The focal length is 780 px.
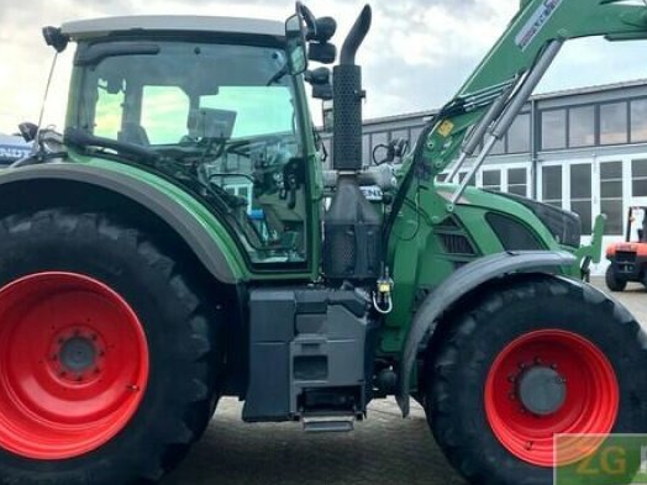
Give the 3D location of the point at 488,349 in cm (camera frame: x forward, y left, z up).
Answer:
(411, -87, -57)

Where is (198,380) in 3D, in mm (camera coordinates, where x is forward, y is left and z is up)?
(3989, 623, -689)

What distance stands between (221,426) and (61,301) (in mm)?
1991

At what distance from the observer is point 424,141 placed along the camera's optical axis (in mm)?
4802

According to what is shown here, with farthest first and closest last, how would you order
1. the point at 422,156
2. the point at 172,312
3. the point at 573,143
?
the point at 573,143 → the point at 422,156 → the point at 172,312

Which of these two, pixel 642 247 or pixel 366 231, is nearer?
pixel 366 231

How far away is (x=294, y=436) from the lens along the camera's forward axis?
558cm

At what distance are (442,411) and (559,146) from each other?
22712 millimetres

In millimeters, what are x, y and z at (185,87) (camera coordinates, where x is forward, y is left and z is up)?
(4534, 792, 898)

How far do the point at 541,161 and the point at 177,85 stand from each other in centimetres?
2276

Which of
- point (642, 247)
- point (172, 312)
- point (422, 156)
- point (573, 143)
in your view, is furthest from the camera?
point (573, 143)

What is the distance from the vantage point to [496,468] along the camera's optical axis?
4056mm

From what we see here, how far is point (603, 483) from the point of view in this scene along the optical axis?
4.12 m

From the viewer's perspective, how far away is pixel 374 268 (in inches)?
177

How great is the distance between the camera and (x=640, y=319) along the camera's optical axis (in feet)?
41.5

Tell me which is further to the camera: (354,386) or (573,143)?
(573,143)

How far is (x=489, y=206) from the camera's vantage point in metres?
4.80

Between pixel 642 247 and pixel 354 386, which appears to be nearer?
pixel 354 386

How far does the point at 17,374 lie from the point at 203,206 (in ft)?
4.32

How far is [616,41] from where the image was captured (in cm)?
492

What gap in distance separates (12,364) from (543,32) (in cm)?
362

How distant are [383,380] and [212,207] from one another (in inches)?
53.9

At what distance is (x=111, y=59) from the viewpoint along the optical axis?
452 cm
